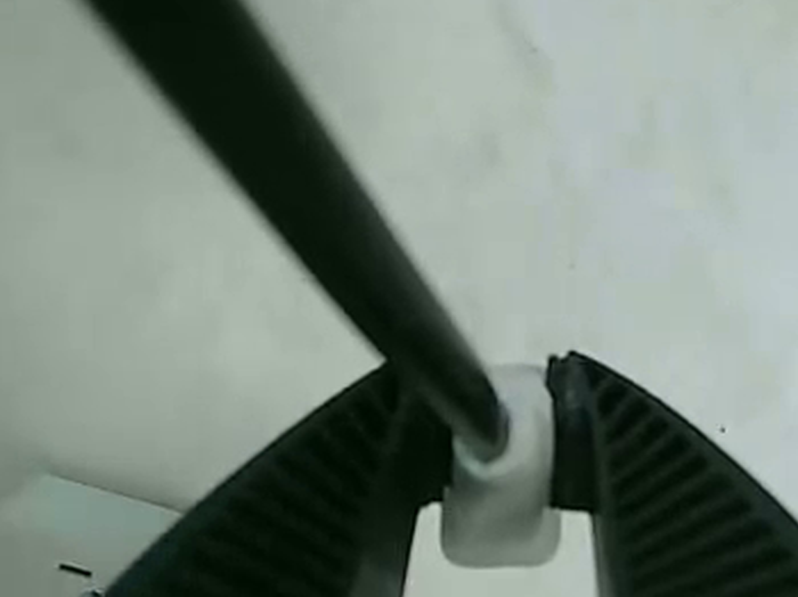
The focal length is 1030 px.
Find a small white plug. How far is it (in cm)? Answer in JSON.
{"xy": [498, 502], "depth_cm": 12.1}
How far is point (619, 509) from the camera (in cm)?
10.4
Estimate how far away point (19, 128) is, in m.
0.209
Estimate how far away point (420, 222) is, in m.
0.211
